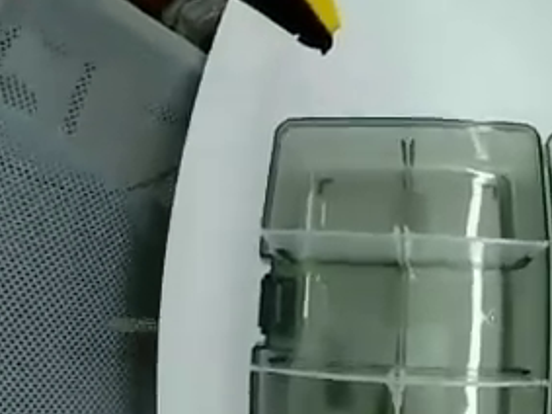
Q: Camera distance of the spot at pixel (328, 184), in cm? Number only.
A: 21.8
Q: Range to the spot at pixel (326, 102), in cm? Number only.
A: 23.8
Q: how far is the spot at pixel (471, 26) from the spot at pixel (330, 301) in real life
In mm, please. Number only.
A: 195
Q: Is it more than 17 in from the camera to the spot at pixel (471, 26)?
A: No.
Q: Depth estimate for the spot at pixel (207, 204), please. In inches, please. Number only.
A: 9.5
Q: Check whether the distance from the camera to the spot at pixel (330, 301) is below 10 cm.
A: No.
